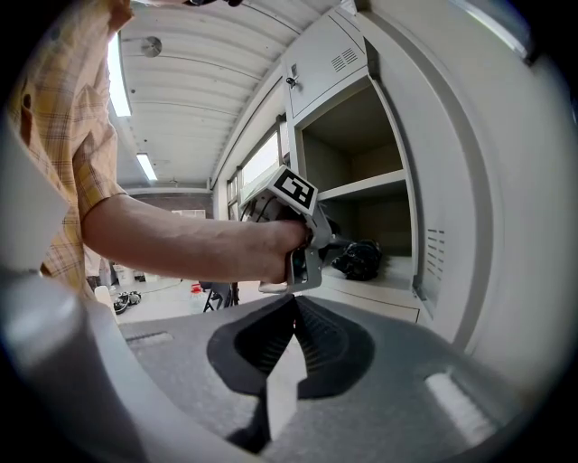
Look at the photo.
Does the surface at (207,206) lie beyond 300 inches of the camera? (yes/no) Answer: no
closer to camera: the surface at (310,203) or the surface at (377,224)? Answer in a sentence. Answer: In the comparison between the surface at (310,203) and the surface at (377,224), the closer to the camera is the surface at (310,203).
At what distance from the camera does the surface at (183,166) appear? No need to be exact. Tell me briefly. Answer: The camera depth at the surface at (183,166) is 113 inches.
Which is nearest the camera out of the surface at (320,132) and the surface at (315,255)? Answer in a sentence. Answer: For the surface at (320,132) versus the surface at (315,255), closer to the camera is the surface at (315,255).
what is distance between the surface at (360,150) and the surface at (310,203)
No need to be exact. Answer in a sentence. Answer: The surface at (360,150) and the surface at (310,203) are 23 inches apart.
